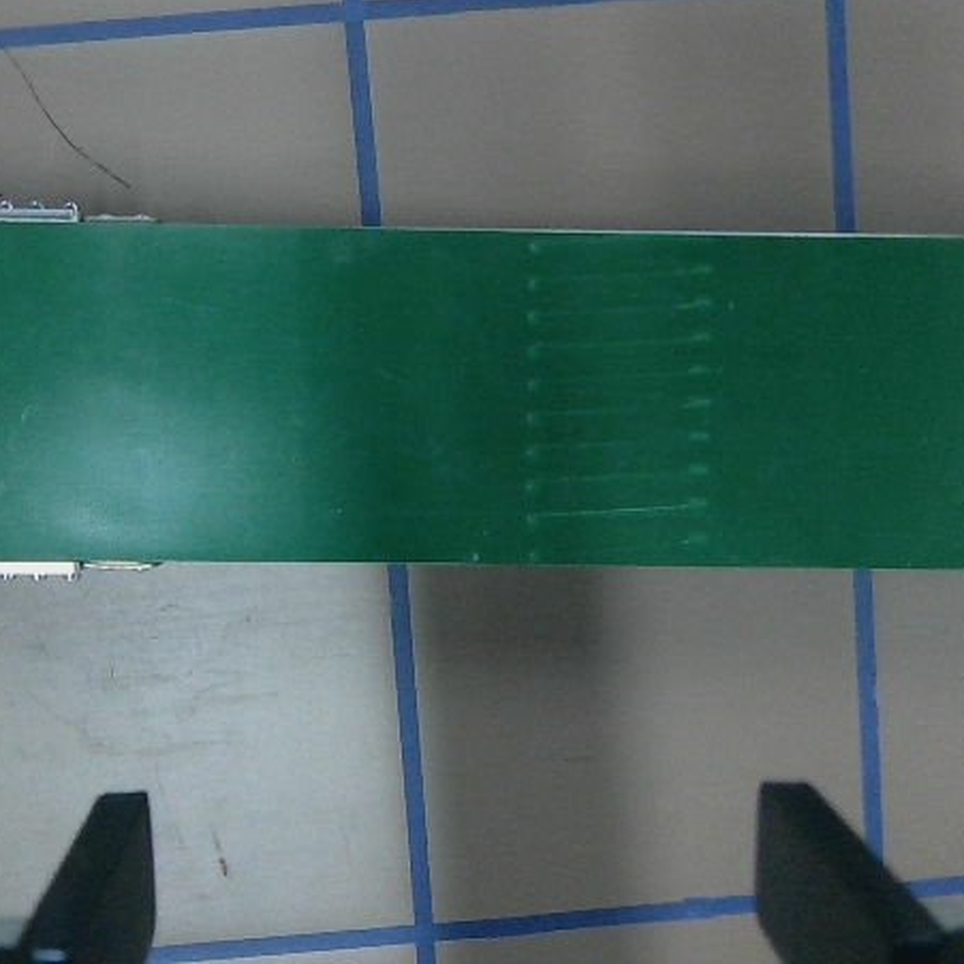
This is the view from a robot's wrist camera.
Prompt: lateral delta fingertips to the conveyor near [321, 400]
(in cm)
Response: 3.4 centimeters left

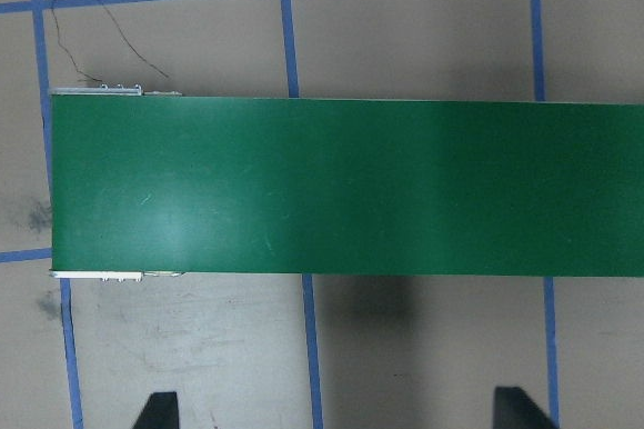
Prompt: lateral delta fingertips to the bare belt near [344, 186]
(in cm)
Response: 3.3 centimeters right

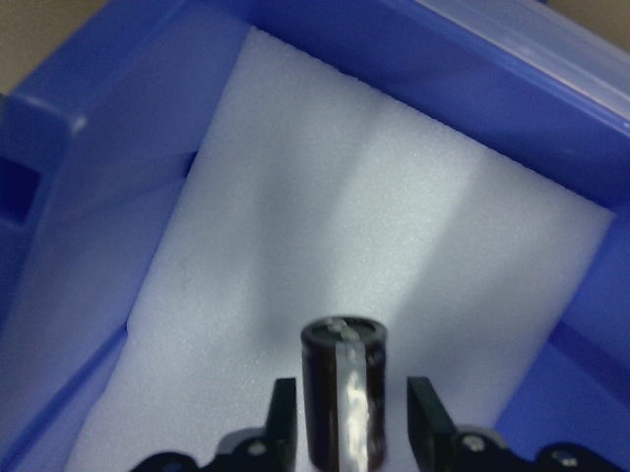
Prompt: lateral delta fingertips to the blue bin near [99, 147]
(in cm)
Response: 6.4 centimeters left

